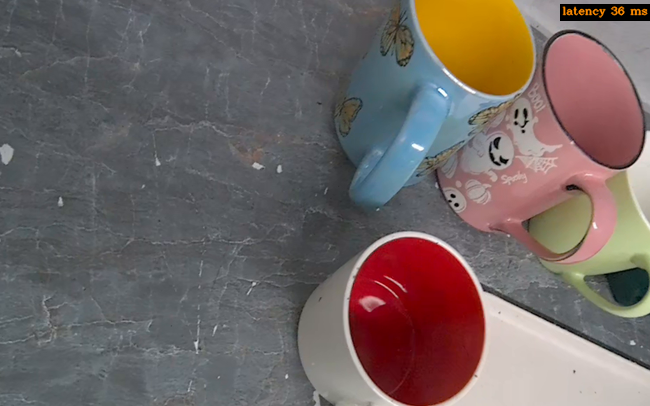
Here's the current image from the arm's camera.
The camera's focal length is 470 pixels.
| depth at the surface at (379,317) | 0.295 metres |
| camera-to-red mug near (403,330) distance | 0.294 metres |
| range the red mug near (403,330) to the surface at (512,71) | 0.162 metres |
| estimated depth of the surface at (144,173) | 0.291 metres |
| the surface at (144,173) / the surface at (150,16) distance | 0.103 metres |
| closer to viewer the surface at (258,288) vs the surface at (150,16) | The surface at (258,288) |
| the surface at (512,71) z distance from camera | 0.279 metres |
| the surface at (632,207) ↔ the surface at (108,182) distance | 0.319 metres |
